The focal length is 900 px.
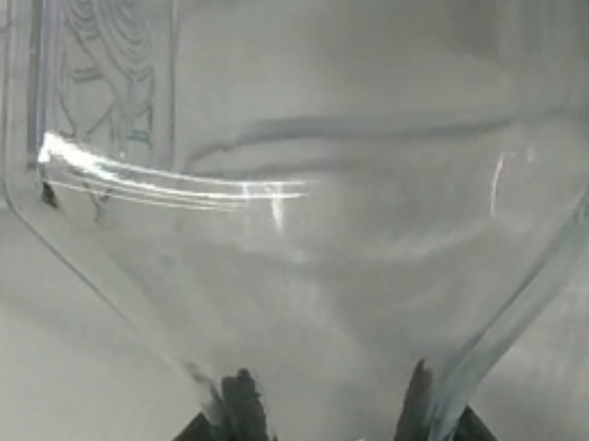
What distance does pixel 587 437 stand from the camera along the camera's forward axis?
16.4 cm

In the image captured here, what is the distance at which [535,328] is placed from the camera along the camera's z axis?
0.170 metres

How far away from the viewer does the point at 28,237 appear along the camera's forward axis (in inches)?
8.33

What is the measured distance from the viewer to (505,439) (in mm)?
169

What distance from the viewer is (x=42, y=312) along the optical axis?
0.208 metres

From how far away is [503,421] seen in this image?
17.0 centimetres
